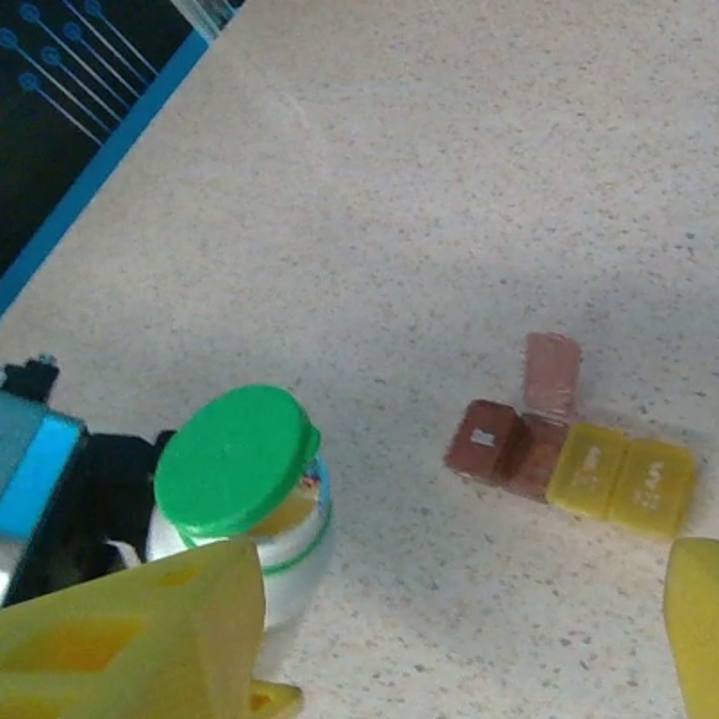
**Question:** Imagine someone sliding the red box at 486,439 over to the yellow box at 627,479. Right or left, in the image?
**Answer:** right

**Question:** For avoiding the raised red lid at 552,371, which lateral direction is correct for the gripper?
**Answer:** left

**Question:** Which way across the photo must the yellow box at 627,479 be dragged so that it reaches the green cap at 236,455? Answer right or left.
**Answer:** left

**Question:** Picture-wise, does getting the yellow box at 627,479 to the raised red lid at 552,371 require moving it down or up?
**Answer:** up

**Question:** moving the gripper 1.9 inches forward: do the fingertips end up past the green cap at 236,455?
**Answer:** no

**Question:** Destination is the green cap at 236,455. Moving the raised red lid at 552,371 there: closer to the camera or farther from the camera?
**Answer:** closer

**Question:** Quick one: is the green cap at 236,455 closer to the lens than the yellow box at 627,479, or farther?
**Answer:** closer

